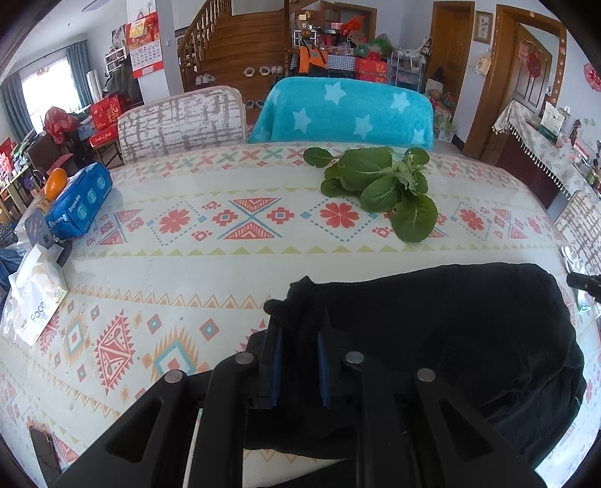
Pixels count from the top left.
how much deeper in the frame is the surface at <398, 96> than the leafy greens at <380, 183>
In centimeters, please. Round it. Use a full sentence.
Along the viewing axis, the surface at <398, 96> lies beyond the leafy greens at <380, 183> by 16cm.
how much deeper in the frame is the surface at <379, 116> than the table at <210, 262>
In centimeters, please. Round it. Use a full sentence.
Along the viewing axis, the surface at <379, 116> lies beyond the table at <210, 262> by 22cm.
What's the as-the-crow-flies distance from the surface at <439, 263> to the table at <210, 262>, in centimeters? Round it. Use a full sentence.
The distance separating the surface at <439, 263> and the table at <210, 262> is roughly 29cm.
Which is more close to camera, the surface at <458, 131> or the surface at <365, 277>? Use a full sentence.
Between the surface at <458, 131> and the surface at <365, 277>, the one that comes first in depth is the surface at <365, 277>.
